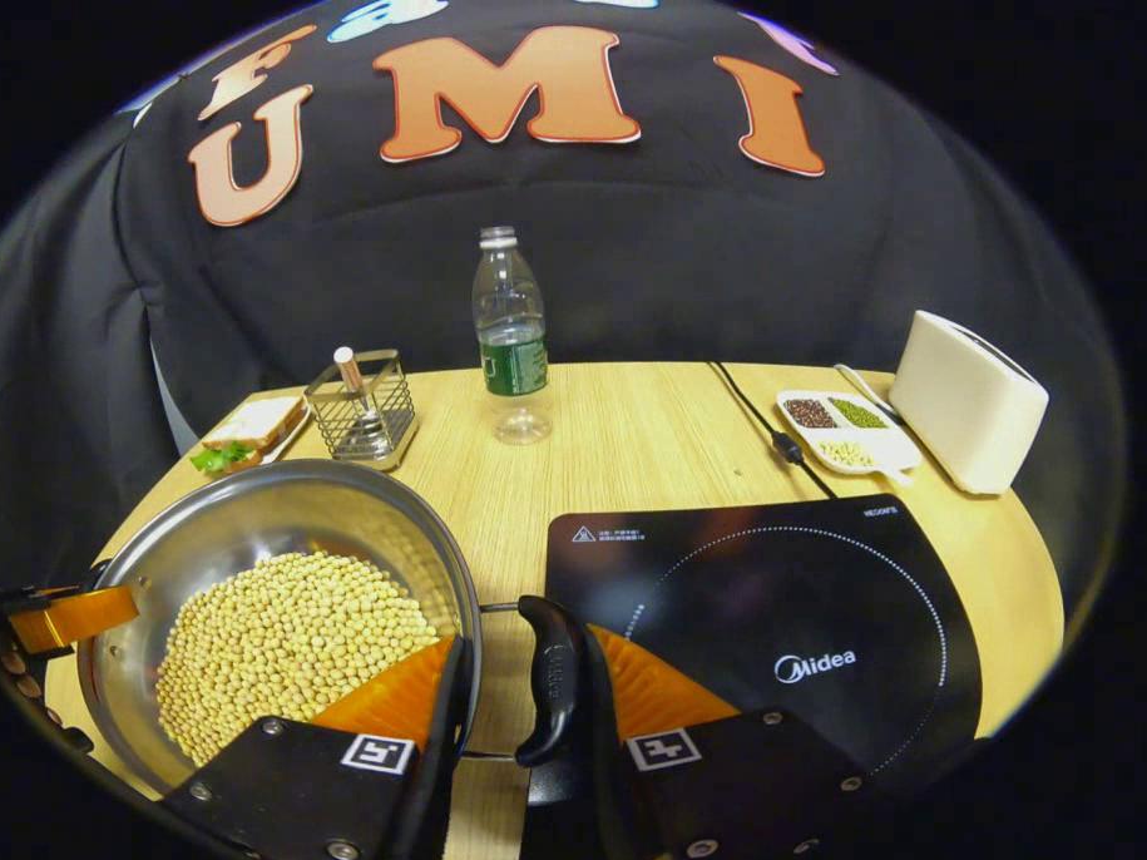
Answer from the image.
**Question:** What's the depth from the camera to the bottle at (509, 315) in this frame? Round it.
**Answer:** 12 inches

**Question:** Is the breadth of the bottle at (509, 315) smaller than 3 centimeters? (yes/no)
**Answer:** no

